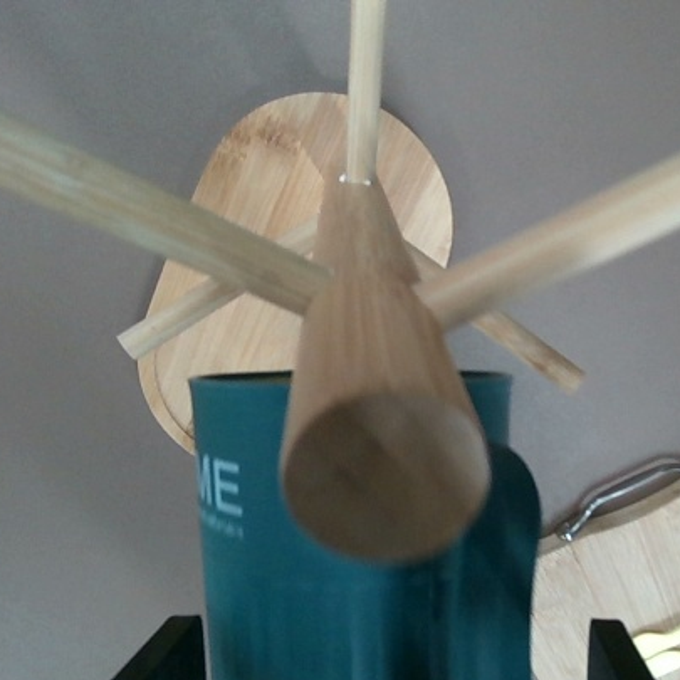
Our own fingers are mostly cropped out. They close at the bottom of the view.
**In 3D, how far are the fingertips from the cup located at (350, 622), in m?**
0.05

